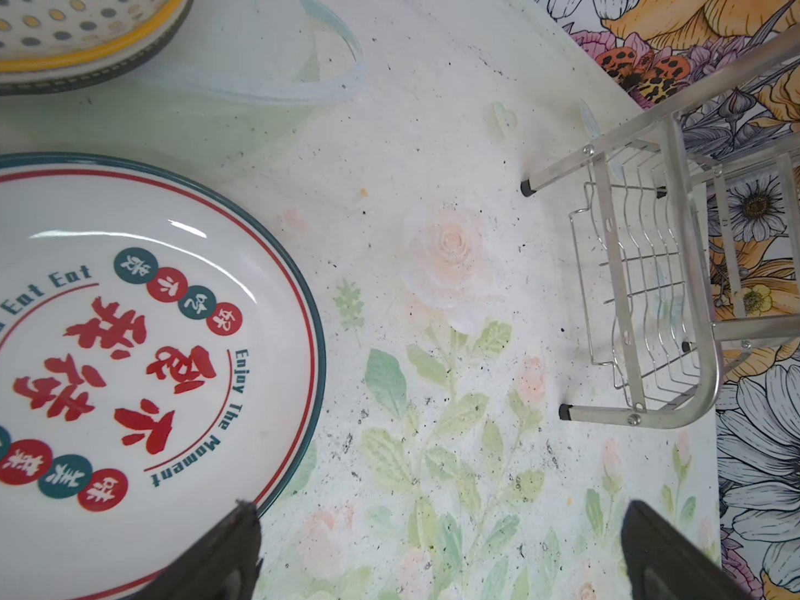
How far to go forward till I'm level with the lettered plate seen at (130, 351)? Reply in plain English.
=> 0.102 meters forward.
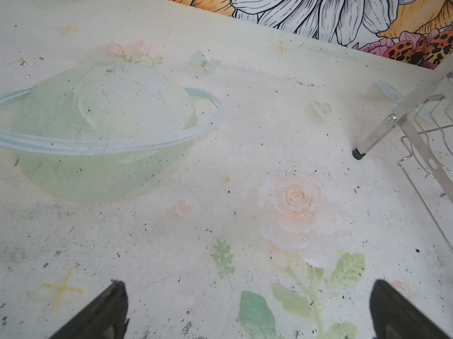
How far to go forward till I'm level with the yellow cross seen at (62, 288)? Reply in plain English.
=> 0.083 meters forward.
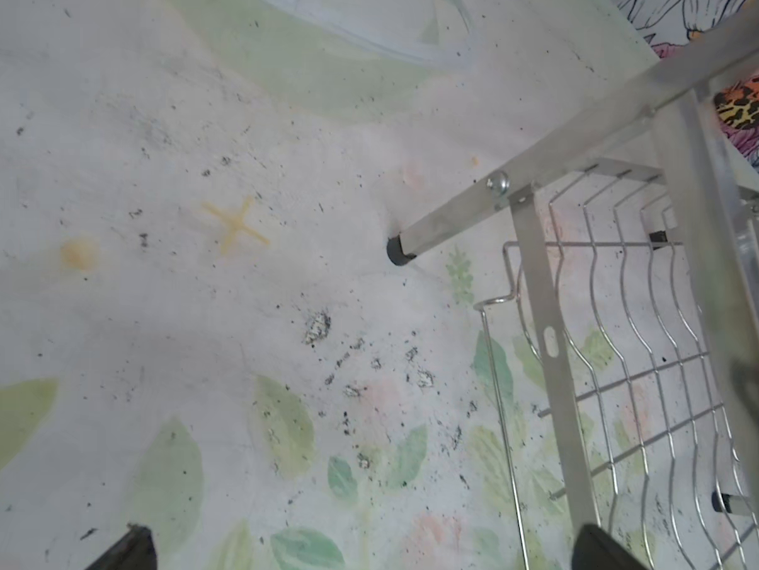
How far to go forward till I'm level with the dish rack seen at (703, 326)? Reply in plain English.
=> 0.040 meters forward.
